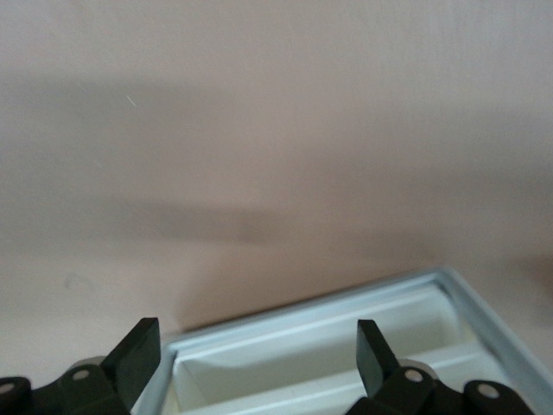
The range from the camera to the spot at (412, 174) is 270 millimetres.
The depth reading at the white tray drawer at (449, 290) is 282 millimetres.
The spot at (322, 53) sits 232 millimetres from the camera.
